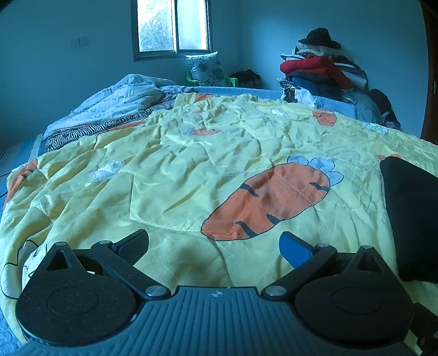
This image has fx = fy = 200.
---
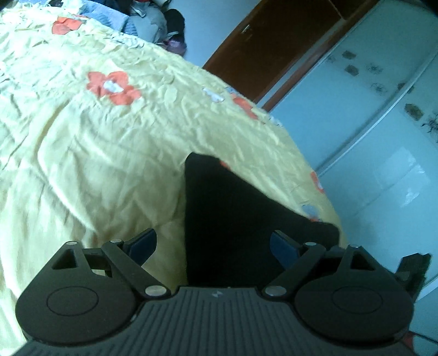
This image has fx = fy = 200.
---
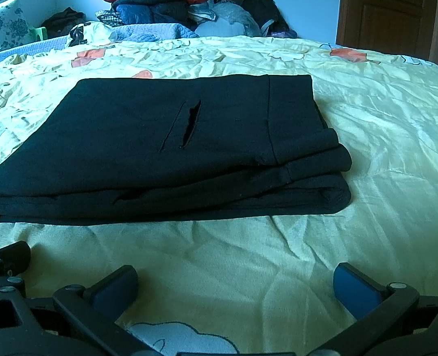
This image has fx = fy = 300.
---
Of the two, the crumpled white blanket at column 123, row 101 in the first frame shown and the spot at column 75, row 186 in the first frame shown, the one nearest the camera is the spot at column 75, row 186 in the first frame shown.
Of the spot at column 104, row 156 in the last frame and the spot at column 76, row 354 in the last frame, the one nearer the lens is the spot at column 76, row 354 in the last frame.
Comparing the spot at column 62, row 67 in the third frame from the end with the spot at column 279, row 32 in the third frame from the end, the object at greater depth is the spot at column 279, row 32 in the third frame from the end.
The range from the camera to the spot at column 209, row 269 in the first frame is 6.2 inches.
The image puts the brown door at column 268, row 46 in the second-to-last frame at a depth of 79.9 inches.
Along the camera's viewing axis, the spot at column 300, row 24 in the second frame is 70.1 inches out.
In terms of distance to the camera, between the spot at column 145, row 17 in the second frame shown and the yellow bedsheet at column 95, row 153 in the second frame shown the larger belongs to the spot at column 145, row 17 in the second frame shown.
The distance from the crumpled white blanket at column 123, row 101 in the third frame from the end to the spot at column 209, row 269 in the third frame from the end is 38.6 inches.
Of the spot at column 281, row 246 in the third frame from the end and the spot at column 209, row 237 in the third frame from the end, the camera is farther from the spot at column 209, row 237 in the third frame from the end.
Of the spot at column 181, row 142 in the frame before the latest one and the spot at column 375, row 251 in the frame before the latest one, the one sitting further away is the spot at column 375, row 251 in the frame before the latest one.
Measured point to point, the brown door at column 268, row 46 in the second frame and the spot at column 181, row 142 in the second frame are 97.8 inches apart.
